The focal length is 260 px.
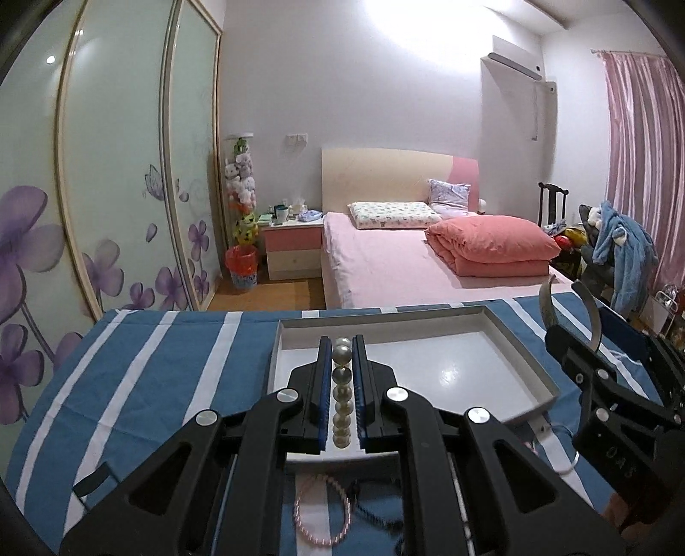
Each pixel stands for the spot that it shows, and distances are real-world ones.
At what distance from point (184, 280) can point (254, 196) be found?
35.53 inches

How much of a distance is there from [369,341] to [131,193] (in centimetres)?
119.0

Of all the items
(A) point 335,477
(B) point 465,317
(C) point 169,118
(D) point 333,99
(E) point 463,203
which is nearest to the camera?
(A) point 335,477

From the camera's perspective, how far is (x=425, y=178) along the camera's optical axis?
2107 millimetres

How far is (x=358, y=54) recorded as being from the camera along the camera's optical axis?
1.633 m

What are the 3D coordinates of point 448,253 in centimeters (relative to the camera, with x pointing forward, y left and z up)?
(136.5, -58.3, 13.0)

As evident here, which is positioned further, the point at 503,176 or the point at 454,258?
the point at 503,176

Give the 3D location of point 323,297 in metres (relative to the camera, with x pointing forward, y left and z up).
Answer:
(1.856, 0.128, -0.143)

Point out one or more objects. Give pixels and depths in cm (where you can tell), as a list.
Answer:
- white pearl bracelet (342, 387)
- pink thin bracelet (319, 511)
- grey tray (541, 372): 24.6 cm
- bed (428, 265): 132.8 cm

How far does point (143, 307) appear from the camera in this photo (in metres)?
0.973

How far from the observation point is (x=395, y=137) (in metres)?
2.000

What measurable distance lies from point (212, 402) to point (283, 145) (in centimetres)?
210.4

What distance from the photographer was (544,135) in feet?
6.694

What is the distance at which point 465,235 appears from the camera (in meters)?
1.172

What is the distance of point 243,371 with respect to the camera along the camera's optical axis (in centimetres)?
30.6

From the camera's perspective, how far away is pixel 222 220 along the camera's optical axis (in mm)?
2042

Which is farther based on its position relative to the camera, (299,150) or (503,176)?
(503,176)

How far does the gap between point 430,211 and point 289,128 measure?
131.7 cm
